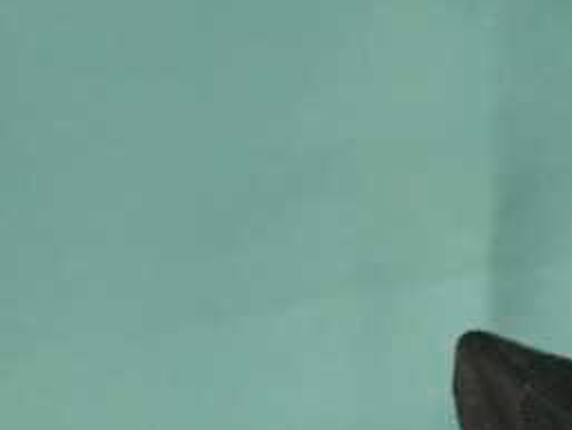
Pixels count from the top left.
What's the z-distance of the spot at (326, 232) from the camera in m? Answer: about 0.416 m
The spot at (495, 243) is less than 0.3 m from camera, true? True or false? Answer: false
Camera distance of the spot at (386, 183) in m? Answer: about 0.414 m
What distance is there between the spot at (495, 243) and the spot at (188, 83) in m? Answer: about 0.106 m
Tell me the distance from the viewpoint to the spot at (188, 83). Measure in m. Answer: about 0.391 m
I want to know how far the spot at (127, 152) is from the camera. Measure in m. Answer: about 0.395 m
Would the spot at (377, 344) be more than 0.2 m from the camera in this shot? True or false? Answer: true
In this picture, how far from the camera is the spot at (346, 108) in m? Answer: about 0.403 m
